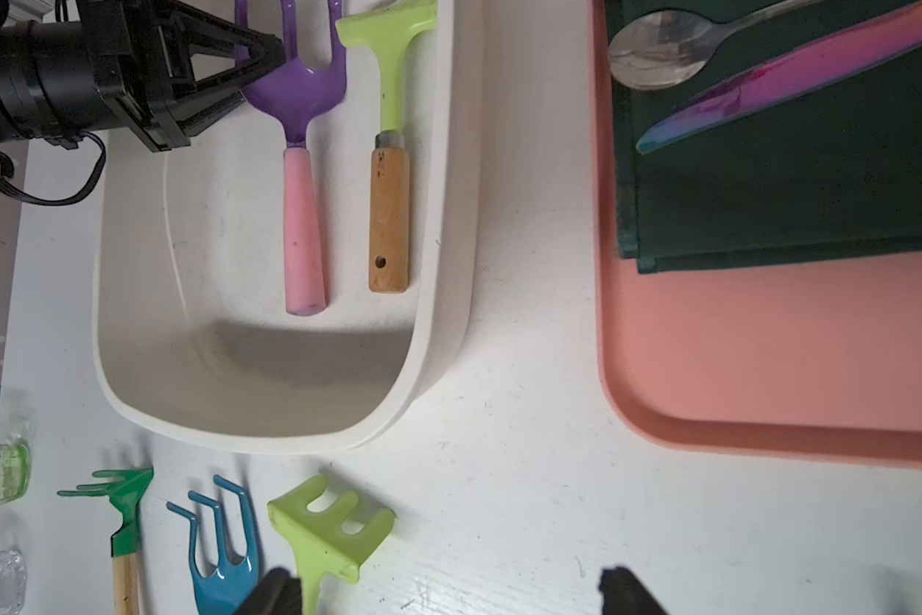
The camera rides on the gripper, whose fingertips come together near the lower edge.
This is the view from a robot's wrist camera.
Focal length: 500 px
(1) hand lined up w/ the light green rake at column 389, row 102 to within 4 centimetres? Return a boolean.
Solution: False
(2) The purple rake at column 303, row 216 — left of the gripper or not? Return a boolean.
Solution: True
